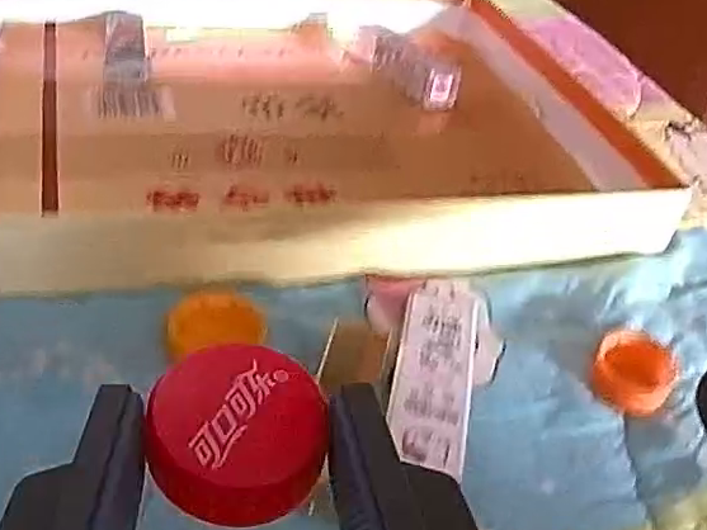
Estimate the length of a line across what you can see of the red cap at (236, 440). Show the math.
Real size ~ 2.9 cm
Edge pixels: (236, 345), (236, 525)
Size in pixels = 525 - 345 = 180 px
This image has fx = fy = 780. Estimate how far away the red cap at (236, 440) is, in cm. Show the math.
Distance from the camera = focal length * real size / size in pixels = 780 * 2.9 / 180 = 12.6 cm
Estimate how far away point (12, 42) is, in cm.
40.1
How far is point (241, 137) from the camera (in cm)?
33.8
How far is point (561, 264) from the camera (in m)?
0.295
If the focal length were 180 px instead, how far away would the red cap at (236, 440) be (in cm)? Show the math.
Distance from the camera = focal length * real size / size in pixels = 180 * 2.9 / 180 = 2.9 cm
